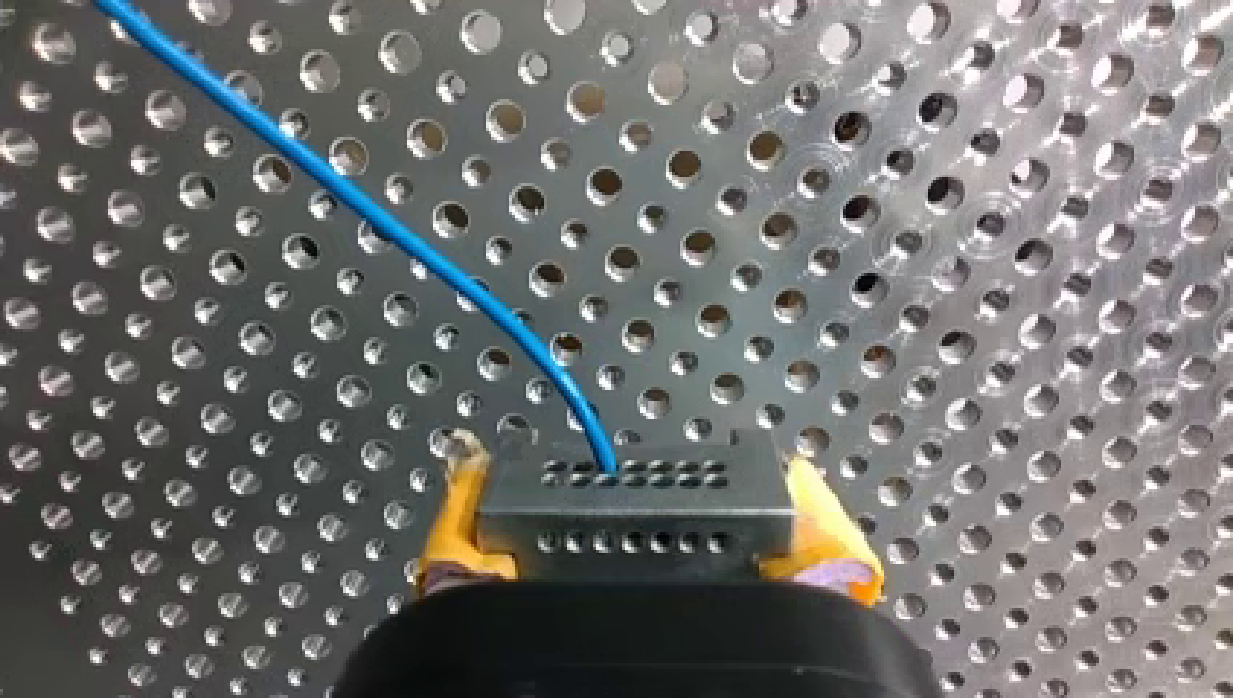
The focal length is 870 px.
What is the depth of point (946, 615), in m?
0.26
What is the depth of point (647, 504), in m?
0.12
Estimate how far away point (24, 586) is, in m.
0.27
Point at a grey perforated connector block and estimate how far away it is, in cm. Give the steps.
Position in the image: (673, 519)
Edges: (480, 511), (788, 505)
Size in the image = sqrt((788 - 480)^2 + (511 - 505)^2) = 308 px
Real size ≈ 4.2 cm
Distance = focal length * real size / size in the image = 870 * 4.2 / 308 = 11.9 cm
